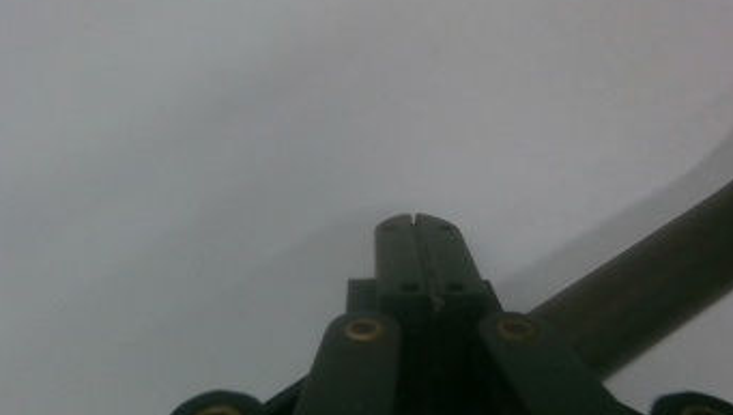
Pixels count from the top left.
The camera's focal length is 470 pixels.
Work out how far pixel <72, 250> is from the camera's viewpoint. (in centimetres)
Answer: 12.0 centimetres.
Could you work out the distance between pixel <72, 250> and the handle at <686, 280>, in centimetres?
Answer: 14.9 centimetres.
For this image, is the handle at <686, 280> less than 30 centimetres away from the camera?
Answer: Yes.
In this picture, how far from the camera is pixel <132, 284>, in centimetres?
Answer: 11.6 centimetres.
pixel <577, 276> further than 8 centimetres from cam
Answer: Yes.
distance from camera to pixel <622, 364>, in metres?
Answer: 0.087 metres.
